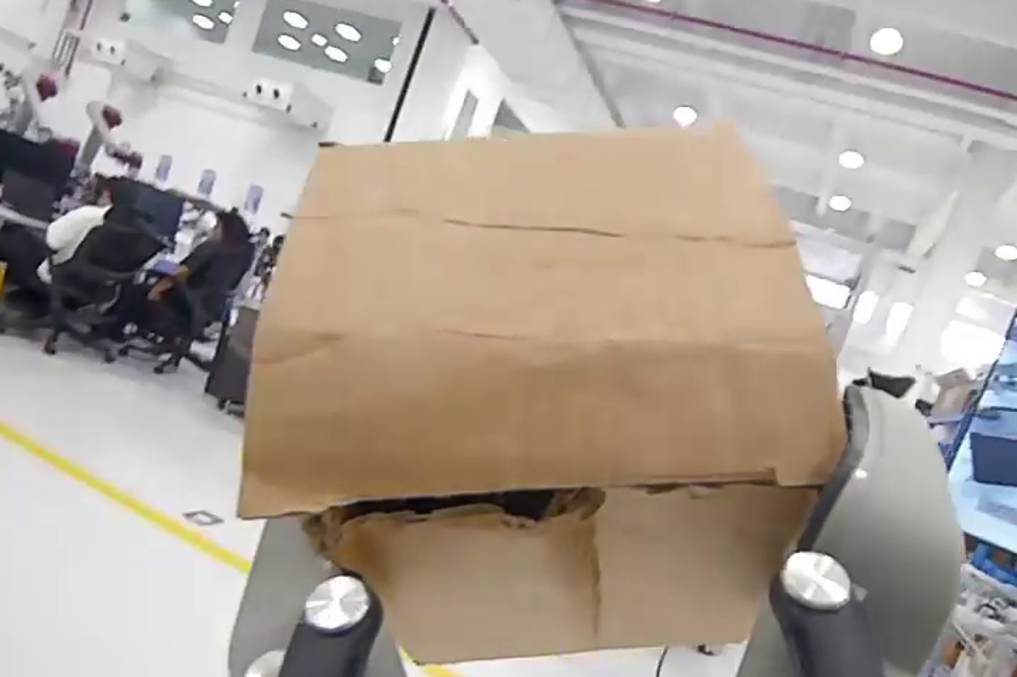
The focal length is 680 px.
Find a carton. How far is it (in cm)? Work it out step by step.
Position in the image: (531, 375)
Opposite edges: (246, 415), (835, 376)
Span in pixels = sqrt((835 - 246)**2 + (415 - 376)**2) = 590 px
Real span ~ 7.9 cm
Depth = focal length * real span / span in pixels = 680 * 7.9 / 590 = 9.1 cm
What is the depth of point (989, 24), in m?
4.020
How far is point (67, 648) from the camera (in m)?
1.681
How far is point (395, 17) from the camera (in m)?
6.377
